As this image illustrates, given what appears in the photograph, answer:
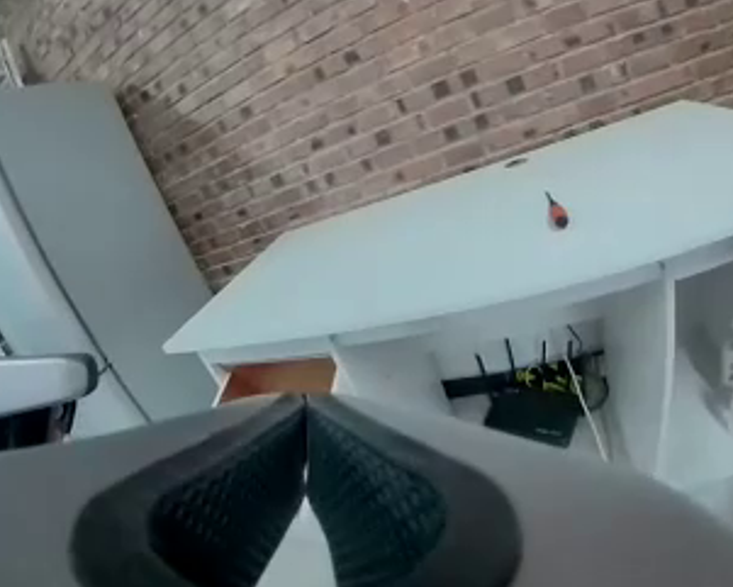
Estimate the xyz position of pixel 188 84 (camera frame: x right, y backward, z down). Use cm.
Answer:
(-56.4, -96.5, -66.2)

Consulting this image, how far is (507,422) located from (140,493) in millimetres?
1218

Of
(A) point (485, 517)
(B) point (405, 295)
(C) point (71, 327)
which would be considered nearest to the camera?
(A) point (485, 517)

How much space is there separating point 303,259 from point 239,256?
1.653 feet

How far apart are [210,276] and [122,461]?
55.54 inches

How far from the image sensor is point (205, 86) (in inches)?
37.81

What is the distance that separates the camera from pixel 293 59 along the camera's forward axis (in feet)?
2.884

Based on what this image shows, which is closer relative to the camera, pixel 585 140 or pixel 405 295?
pixel 405 295

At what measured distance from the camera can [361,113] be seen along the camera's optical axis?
933 millimetres

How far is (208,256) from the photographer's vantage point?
130.9 centimetres

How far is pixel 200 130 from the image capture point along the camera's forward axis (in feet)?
3.428

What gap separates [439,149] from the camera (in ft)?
3.106

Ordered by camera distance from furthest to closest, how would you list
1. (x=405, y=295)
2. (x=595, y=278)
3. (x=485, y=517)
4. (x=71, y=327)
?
(x=71, y=327) → (x=405, y=295) → (x=595, y=278) → (x=485, y=517)

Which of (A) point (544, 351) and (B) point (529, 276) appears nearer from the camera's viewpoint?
(B) point (529, 276)

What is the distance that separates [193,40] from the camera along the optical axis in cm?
88.3

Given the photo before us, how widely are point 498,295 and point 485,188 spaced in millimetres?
418

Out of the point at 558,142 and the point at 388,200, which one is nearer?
the point at 558,142

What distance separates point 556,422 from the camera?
104.5 centimetres

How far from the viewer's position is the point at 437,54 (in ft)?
2.677

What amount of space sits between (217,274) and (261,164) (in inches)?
19.42

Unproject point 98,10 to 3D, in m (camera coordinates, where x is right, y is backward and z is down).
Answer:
(-0.951, -0.855, -0.989)

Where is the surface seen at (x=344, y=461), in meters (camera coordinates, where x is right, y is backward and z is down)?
(-0.005, -0.093, 0.042)

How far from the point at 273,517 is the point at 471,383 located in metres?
1.223
